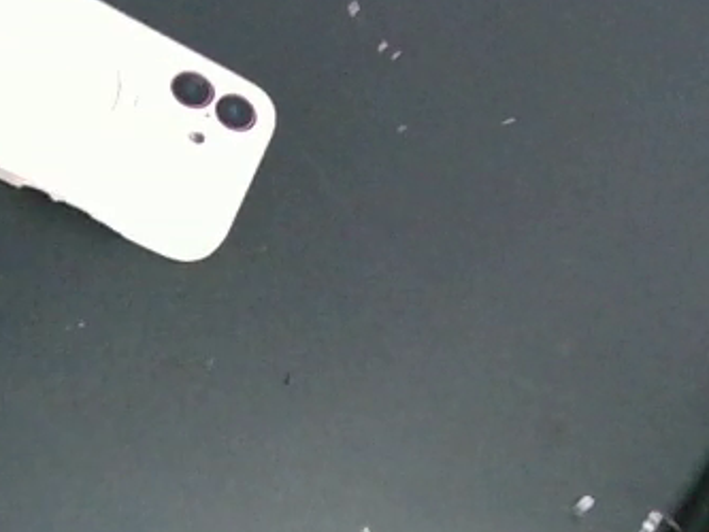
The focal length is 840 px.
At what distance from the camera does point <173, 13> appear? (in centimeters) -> About 33.0cm from the camera.
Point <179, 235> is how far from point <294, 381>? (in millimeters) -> They're about 66mm apart.
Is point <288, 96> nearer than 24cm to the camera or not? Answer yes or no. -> no
